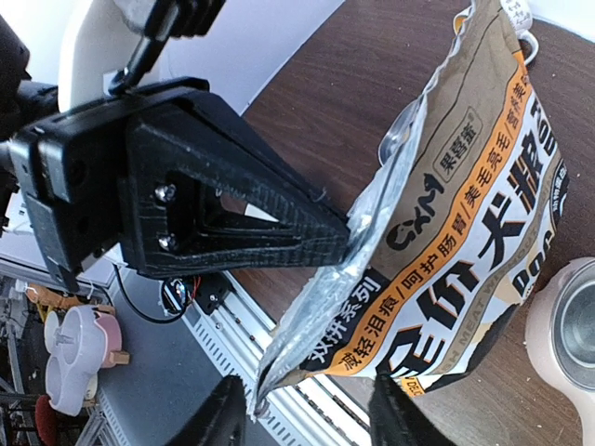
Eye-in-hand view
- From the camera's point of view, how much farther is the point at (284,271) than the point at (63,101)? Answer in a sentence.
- With the point at (63,101) set to zero depth, the point at (284,271) sits at 379 millimeters.
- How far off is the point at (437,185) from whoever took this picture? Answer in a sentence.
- From where the picture was taken, the point at (437,185) is about 138 millimeters away.
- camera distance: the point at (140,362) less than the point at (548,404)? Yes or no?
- no
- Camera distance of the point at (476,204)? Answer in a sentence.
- Measured from the camera, the point at (476,204) is 149 millimeters away.
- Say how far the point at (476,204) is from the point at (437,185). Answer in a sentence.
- In the real scene, the point at (476,204) and the point at (437,185) are separated by 32 millimeters, point to point.
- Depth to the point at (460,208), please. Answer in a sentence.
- The point at (460,208) has a depth from the camera of 145 millimeters.
